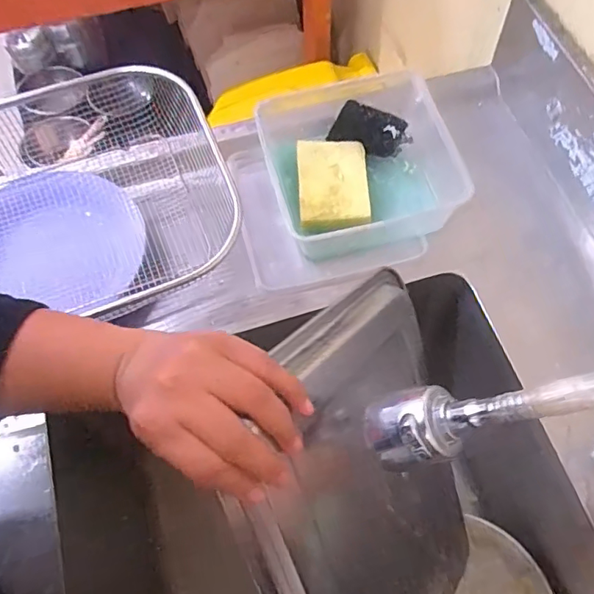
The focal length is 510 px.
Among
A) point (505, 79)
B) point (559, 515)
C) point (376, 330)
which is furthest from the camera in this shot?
point (505, 79)

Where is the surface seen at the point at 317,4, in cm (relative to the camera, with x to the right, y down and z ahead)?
(4.4, -58.3, 105.4)

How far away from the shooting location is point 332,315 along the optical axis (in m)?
0.38

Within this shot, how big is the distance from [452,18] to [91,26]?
101.7cm

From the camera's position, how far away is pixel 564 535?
54.3 cm

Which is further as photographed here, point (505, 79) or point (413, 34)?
point (413, 34)

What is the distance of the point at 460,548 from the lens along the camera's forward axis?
1.658ft

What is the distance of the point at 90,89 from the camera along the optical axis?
1.831ft

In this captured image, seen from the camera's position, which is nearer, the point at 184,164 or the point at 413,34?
the point at 184,164

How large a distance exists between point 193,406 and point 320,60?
97.4 centimetres

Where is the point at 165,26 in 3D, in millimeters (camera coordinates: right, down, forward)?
(-364, -748, 1484)

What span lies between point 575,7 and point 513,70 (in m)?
0.10

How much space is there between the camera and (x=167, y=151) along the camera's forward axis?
616 millimetres

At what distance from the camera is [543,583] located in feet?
1.77

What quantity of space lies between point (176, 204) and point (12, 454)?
0.30m

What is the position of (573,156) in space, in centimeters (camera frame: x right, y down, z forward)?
(30.8, -15.5, 56.3)

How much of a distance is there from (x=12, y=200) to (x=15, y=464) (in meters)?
0.28

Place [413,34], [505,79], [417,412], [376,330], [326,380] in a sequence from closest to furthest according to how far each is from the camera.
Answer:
1. [417,412]
2. [326,380]
3. [376,330]
4. [505,79]
5. [413,34]

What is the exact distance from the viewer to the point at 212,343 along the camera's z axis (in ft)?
0.98

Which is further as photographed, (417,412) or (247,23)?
(247,23)

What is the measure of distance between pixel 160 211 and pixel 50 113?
14.8cm

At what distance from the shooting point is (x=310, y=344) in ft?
1.18

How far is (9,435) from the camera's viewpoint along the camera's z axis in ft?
1.61
